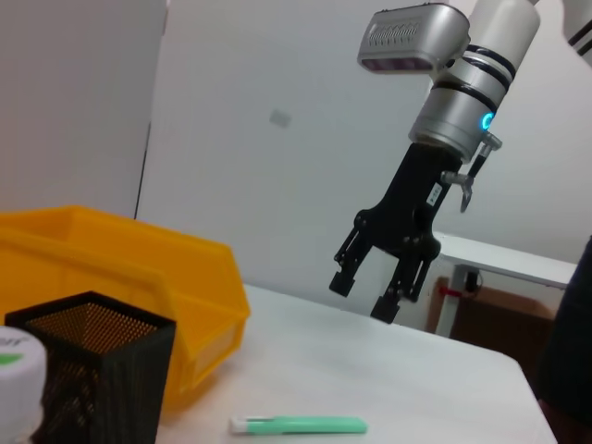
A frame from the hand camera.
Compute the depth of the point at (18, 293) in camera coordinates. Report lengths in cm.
roughly 47.5 centimeters

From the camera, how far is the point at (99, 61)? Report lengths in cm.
roughly 73.3 centimeters

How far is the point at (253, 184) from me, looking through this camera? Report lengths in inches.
roughly 34.5 inches

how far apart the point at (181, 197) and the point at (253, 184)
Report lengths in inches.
roughly 4.8 inches

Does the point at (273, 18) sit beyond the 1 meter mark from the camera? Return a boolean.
false

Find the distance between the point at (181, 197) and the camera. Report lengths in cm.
roughly 90.3 centimeters

